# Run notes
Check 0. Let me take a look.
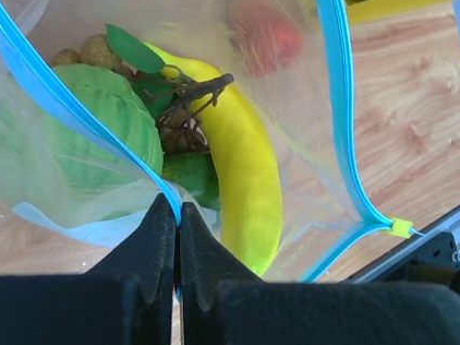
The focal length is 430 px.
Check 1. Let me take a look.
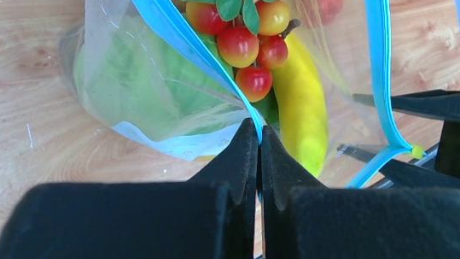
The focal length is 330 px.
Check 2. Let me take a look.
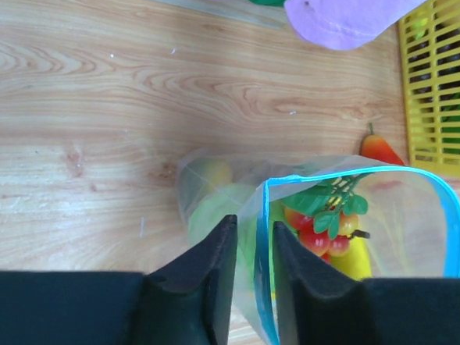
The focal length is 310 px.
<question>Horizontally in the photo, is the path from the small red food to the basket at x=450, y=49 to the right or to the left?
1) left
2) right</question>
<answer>2</answer>
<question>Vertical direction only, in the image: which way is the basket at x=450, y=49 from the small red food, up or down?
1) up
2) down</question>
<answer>1</answer>
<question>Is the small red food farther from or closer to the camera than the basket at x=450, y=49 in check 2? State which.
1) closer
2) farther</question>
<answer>1</answer>
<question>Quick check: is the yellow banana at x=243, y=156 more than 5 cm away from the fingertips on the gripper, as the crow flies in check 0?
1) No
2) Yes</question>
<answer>2</answer>
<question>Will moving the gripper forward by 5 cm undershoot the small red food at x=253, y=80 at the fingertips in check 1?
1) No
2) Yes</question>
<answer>2</answer>
